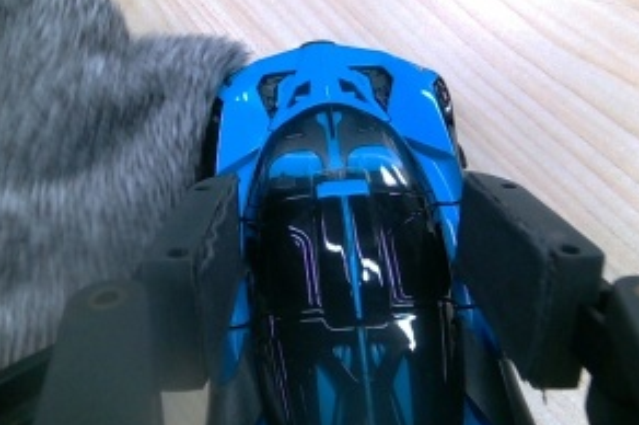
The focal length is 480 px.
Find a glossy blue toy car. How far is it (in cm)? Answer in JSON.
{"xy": [335, 136], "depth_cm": 10.7}
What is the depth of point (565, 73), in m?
0.161
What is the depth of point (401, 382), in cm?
7.6
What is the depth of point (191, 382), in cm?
7.1
